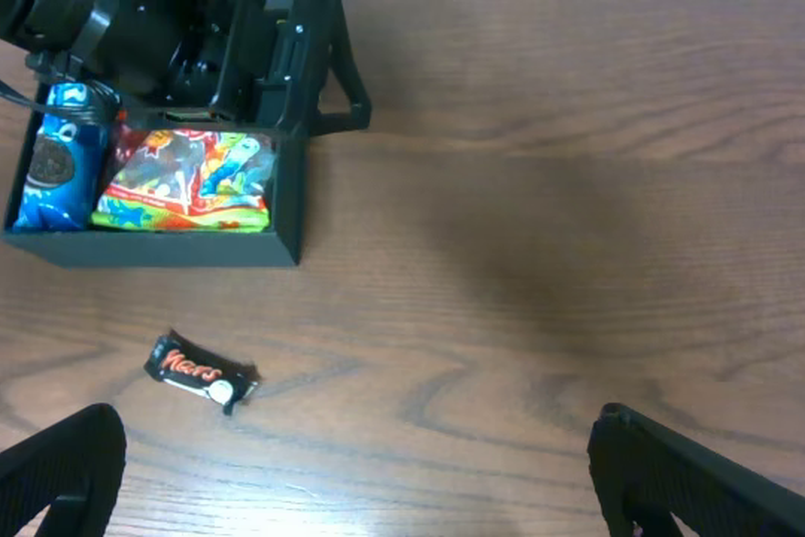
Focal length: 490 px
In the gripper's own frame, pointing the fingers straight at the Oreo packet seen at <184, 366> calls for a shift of 0.126 m to the left and 0.143 m down.
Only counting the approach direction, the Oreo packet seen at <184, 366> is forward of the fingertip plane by 0.220 m.
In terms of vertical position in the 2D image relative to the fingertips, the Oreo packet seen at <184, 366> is further up.
